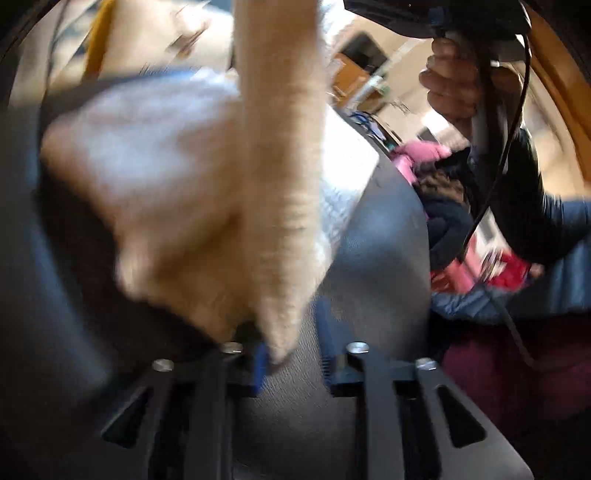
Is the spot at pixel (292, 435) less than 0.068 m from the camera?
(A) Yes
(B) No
(B) No

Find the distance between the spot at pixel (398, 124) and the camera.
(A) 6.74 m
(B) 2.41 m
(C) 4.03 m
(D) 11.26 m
(B) 2.41 m

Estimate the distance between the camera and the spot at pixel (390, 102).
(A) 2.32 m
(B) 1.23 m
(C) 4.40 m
(A) 2.32 m

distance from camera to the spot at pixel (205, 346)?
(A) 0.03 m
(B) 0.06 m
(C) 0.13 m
(C) 0.13 m

